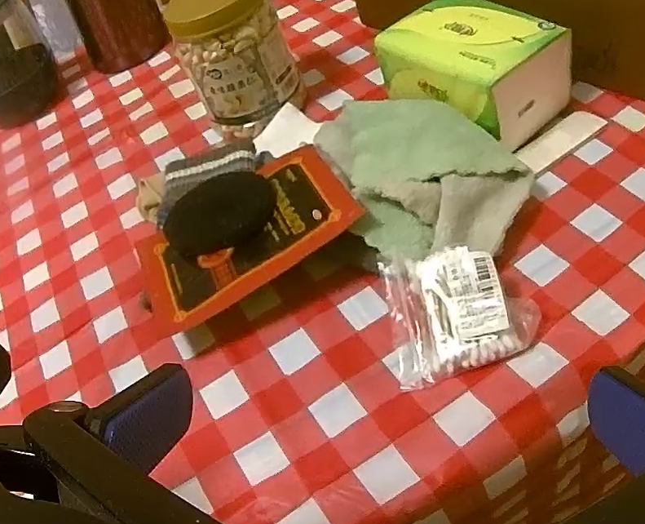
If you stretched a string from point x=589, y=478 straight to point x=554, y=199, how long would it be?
20.5 cm
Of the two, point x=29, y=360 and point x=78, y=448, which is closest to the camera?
point x=78, y=448
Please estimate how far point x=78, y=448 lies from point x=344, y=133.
42.2 cm
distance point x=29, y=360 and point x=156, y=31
46.9 cm
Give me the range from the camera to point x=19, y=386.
43.3 cm
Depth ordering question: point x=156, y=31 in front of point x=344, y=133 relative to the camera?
no
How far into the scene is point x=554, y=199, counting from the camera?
41.7 cm
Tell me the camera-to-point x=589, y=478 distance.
38.4 cm
